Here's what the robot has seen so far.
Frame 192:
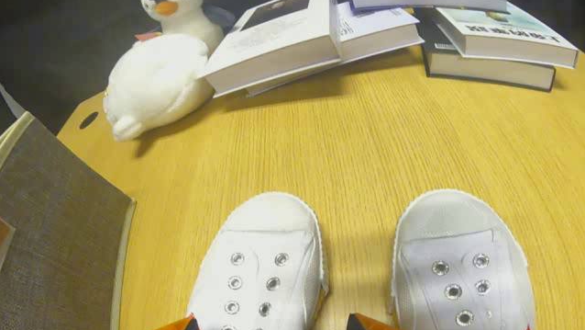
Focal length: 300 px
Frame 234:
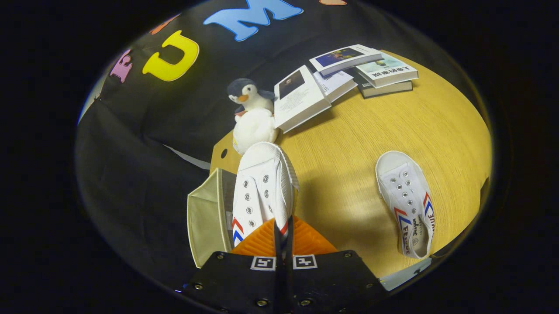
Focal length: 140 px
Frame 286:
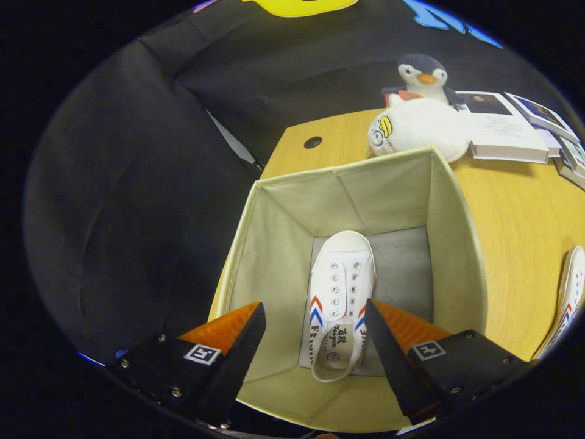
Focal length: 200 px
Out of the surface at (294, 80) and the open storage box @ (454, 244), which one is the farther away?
surface at (294, 80)
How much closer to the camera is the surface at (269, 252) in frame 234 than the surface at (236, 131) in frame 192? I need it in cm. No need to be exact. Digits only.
26
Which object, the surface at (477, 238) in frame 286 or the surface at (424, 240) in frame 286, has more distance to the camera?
surface at (424, 240) in frame 286
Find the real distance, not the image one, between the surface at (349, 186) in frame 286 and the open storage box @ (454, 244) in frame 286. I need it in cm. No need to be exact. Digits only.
12
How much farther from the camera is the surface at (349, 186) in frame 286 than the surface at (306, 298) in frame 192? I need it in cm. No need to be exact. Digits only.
5
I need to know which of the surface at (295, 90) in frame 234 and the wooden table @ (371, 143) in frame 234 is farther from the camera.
surface at (295, 90) in frame 234
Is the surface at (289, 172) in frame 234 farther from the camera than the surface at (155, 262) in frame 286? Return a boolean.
false
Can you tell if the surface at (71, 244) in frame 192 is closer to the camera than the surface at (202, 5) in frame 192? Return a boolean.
true
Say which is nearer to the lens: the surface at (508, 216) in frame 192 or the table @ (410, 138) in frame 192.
surface at (508, 216) in frame 192
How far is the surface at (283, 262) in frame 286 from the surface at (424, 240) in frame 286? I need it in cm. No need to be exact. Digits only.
20
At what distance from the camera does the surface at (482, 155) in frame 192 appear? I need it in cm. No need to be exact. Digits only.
23
